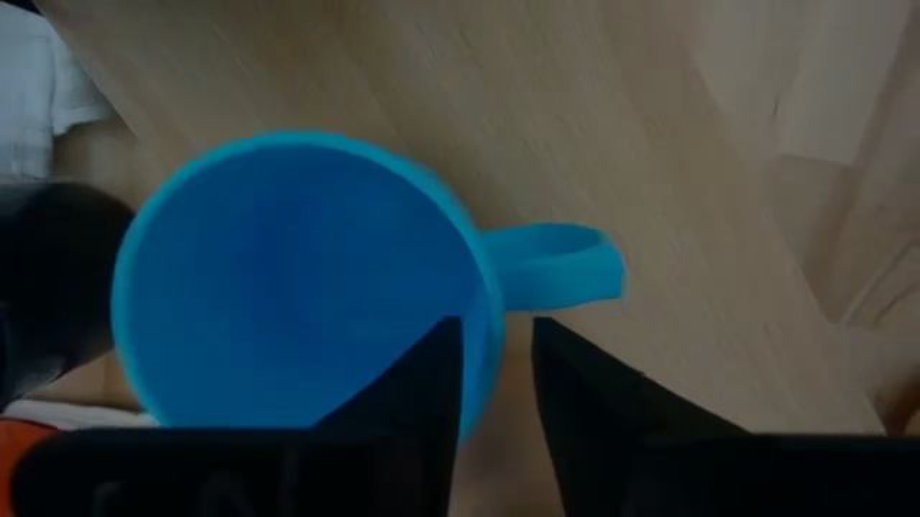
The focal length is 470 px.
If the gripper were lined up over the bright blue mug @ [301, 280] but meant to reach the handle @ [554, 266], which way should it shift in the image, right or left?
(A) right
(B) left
(A) right
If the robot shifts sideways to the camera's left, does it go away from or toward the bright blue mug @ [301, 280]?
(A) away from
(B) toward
(B) toward
